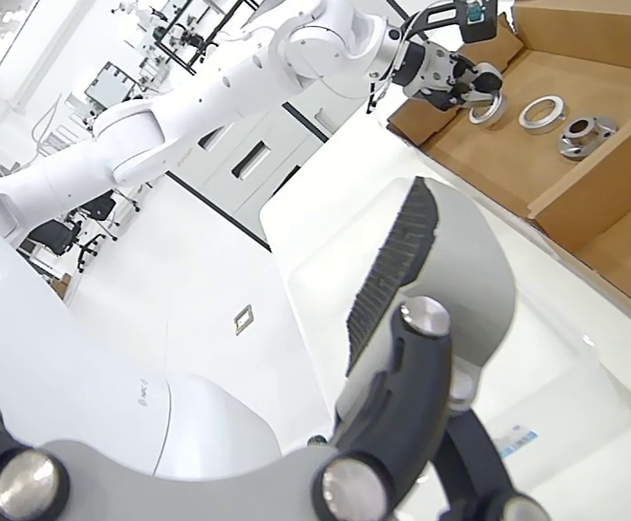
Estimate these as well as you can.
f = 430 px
How far back from the lens is pixel column 235, row 354 in inches?
84.3 inches.
Which is further into the scene, pixel column 608, row 362 or pixel column 169, row 210?
Pixel column 169, row 210.
Give me the direct distance from pixel column 163, row 284 to pixel column 491, row 179. [inches]
118.8 inches.
Estimate the distance from the camera to pixel column 307, row 19. [inches]
19.9 inches.
which one is more distant pixel column 183, row 419 or pixel column 163, row 284
Pixel column 163, row 284.
Distance between pixel column 307, row 19 and pixel column 169, row 210 please
[inches]
147.5 inches.
Straight-line distance, pixel column 235, row 354 to pixel column 183, row 419 in inches?
65.5 inches.
Let me know the depth of pixel column 491, row 179. [inches]
23.0 inches.
